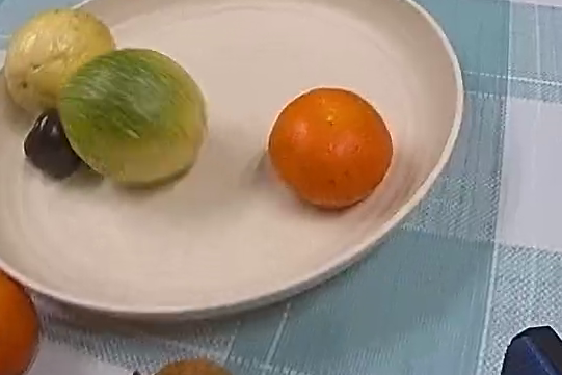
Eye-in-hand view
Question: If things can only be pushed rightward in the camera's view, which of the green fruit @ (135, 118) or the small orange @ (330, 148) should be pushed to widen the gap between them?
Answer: The small orange.

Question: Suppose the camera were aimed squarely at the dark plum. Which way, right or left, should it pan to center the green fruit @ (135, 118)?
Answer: Right.

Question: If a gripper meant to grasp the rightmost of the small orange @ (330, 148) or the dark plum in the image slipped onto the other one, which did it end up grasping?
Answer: The dark plum.

